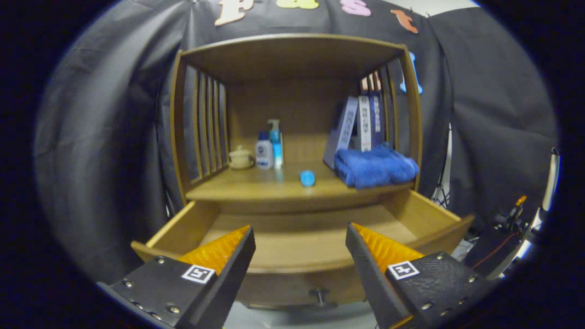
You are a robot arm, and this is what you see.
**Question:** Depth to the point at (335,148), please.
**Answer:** Along the camera's viewing axis, the point at (335,148) is 54.1 cm out.

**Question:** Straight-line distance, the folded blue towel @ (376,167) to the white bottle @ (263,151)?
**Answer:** A string stretched from the folded blue towel @ (376,167) to the white bottle @ (263,151) would measure 37.3 cm.

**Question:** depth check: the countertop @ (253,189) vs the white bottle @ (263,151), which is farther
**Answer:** Of the countertop @ (253,189) and the white bottle @ (263,151), the more remote from the camera is the white bottle.

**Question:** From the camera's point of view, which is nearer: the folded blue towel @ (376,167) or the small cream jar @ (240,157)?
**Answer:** In the depth comparison of the folded blue towel @ (376,167) and the small cream jar @ (240,157), the closer one is the folded blue towel.

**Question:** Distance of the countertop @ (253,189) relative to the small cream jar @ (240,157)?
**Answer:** Going straight from the small cream jar @ (240,157) to the countertop @ (253,189) covers 24.1 cm.

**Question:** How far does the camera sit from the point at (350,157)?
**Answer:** The camera is separated from the point at (350,157) by 39.5 cm.

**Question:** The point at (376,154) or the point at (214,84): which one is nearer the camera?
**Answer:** Of the point at (376,154) and the point at (214,84), the lower depth value goes to the point at (376,154).

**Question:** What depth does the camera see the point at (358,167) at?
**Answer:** The point at (358,167) lies at roughly 34.6 cm from the camera.

